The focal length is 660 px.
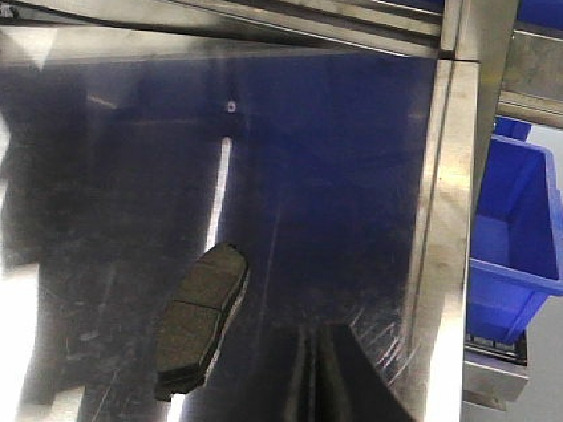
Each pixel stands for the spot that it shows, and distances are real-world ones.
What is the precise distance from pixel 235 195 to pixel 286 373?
0.393 meters

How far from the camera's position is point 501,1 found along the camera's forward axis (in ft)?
1.906

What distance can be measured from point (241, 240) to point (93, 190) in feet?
0.411

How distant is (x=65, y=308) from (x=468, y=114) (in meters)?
0.357

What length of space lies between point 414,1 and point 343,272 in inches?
14.18

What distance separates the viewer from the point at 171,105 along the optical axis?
580 millimetres

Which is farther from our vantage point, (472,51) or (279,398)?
(472,51)

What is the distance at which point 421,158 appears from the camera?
1.694 feet

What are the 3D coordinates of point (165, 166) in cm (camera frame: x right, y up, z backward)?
(-9.0, 3.5, -51.6)

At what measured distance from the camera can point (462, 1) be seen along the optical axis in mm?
593

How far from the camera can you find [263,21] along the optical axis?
2.190 feet

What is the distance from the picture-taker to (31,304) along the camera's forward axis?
41.3cm

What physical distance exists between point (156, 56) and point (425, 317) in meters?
0.389

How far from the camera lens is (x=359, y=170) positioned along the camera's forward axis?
50.7 centimetres

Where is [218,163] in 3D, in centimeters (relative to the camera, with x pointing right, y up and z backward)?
(-4.9, 3.7, -51.6)

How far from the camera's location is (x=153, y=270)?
433mm

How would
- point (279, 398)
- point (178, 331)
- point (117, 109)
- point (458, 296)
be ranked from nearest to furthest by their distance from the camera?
point (279, 398) < point (178, 331) < point (458, 296) < point (117, 109)

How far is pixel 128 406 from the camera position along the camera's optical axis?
0.358 m

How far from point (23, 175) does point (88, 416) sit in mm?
226

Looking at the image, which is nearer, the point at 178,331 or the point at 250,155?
the point at 178,331

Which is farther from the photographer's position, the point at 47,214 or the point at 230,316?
the point at 47,214

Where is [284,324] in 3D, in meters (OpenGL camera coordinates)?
(0.002, -0.069, -0.396)

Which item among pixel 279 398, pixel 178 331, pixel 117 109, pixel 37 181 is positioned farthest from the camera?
pixel 117 109
